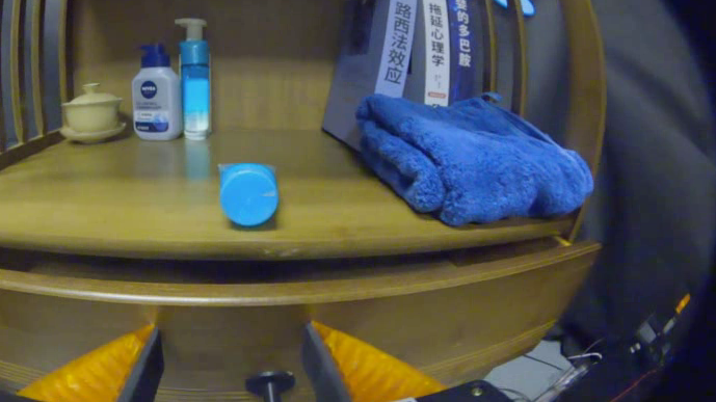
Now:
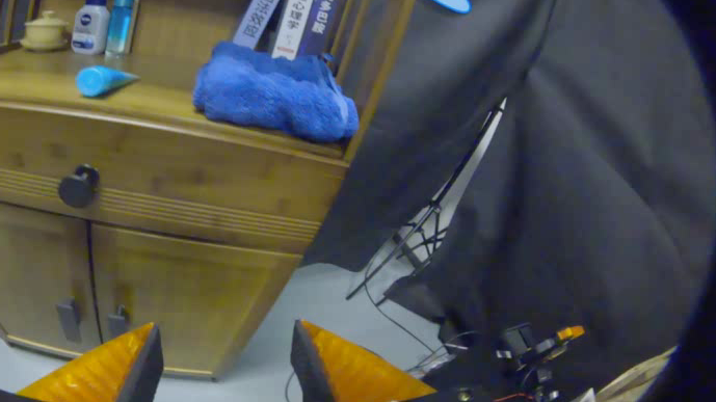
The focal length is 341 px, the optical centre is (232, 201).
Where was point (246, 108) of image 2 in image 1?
[505, 198]
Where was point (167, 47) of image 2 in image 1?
[258, 115]
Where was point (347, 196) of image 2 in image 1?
hidden
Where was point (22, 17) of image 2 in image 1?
[54, 95]
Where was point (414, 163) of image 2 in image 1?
hidden
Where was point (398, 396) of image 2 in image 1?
on the gripper
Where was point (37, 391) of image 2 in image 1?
on the gripper
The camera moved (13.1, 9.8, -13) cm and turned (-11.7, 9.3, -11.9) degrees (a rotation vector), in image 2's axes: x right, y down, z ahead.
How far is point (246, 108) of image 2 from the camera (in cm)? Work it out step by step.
In image 1: (505, 198)
Lens distortion: too large to triangulate
Depth by eye ~ 31.8 cm
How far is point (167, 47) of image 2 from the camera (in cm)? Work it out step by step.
In image 1: (258, 115)
Lens distortion: too large to triangulate
Depth by eye ~ 59.8 cm
